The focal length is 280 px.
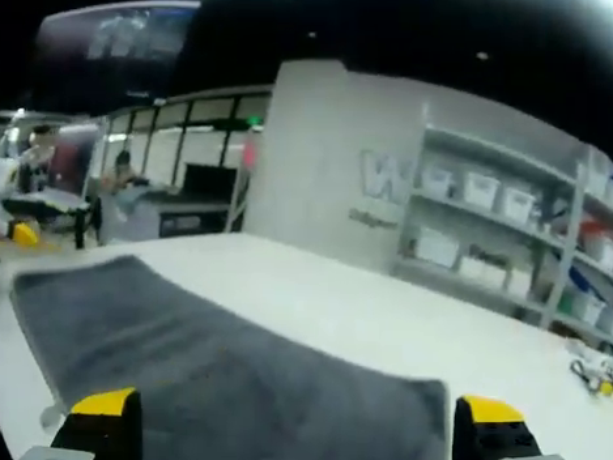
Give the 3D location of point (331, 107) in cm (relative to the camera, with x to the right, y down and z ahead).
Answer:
(27.4, -132.0, 277.8)

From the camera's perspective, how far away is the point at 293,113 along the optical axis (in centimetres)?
287.5

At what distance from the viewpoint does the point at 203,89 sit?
392.1 centimetres

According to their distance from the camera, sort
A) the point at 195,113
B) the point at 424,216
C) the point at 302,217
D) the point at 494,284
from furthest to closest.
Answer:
the point at 195,113 → the point at 302,217 → the point at 424,216 → the point at 494,284

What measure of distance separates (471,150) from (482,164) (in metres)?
0.349

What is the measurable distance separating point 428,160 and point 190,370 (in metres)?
2.721

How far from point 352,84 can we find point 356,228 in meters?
1.618

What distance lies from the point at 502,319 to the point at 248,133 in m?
3.722

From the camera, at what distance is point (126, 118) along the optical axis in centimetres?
475.8

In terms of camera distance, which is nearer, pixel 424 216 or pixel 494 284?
pixel 494 284

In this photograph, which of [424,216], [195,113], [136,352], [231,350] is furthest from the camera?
[195,113]

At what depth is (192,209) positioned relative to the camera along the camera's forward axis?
8.276 ft

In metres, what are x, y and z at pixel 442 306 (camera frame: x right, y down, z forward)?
(0.463, 0.242, 0.834)

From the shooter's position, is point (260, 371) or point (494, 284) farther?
point (494, 284)

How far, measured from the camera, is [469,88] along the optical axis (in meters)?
2.244

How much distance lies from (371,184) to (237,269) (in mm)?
2246

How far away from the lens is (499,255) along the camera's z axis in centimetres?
225.7

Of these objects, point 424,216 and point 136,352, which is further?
point 424,216

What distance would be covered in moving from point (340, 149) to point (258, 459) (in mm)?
2890

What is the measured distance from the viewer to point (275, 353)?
1.215 ft

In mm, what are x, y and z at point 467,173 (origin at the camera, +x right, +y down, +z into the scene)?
(1203, -468, 1822)

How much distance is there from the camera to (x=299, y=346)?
40.6 centimetres

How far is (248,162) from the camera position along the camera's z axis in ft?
9.486
